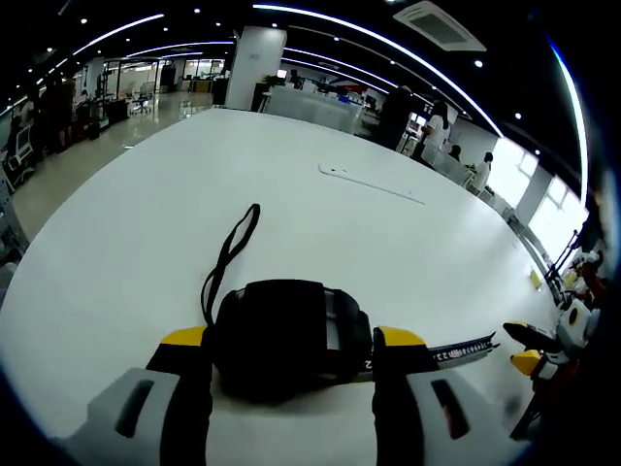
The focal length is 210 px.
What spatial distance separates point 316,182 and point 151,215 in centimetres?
27.8

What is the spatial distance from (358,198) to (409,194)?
0.22 m

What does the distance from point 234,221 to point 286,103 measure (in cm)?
90.4

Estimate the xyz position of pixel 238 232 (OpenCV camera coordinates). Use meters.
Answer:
(-0.071, -0.005, 0.218)

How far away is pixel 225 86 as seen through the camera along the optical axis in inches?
148.40

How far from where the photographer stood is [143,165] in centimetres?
27.3

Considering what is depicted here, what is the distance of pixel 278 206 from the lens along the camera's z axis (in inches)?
10.88

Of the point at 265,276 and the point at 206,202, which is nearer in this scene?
the point at 265,276

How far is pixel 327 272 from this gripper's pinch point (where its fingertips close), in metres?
0.10

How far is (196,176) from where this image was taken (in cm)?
28.5

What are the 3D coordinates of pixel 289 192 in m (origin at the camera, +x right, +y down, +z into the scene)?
(-0.020, -0.068, 0.311)

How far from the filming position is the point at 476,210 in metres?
0.75

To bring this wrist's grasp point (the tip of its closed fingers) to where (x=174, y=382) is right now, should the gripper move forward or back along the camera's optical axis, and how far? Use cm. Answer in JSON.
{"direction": "back", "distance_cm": 6.4}

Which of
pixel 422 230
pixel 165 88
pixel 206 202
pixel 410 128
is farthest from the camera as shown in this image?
pixel 165 88

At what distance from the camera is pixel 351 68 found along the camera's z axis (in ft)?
15.00

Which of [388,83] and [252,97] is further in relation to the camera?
[388,83]

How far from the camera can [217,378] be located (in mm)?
108

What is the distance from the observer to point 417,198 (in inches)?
18.89

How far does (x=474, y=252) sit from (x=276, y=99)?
103.5cm

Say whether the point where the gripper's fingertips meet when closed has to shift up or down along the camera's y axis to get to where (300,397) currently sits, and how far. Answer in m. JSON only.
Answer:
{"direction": "down", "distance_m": 0.056}

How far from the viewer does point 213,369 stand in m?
0.11

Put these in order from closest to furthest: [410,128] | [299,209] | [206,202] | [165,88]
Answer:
[206,202]
[299,209]
[410,128]
[165,88]

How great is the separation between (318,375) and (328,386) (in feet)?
0.24

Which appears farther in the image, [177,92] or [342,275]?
[177,92]

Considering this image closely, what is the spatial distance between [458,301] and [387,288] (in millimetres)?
139

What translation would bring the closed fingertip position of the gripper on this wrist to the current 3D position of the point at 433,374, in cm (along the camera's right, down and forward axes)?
(4.6, -0.6, -6.3)

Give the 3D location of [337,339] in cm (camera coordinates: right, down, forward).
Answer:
(1.4, 4.0, 7.2)
